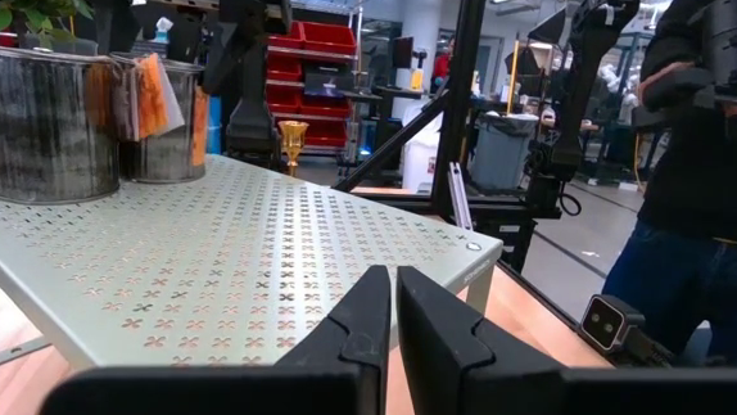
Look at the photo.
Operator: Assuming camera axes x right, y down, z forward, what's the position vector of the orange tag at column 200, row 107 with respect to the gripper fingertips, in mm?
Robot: (-135, -106, 223)
